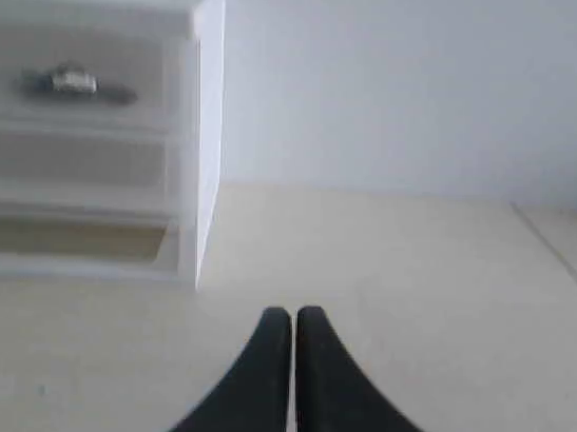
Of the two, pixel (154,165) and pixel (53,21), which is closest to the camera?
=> pixel (53,21)
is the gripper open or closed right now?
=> it looks closed
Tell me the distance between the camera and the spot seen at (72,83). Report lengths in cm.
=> 39.9 cm
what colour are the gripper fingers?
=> the gripper fingers are black.
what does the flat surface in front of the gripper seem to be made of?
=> it looks like pale wood or a wood-look laminate.
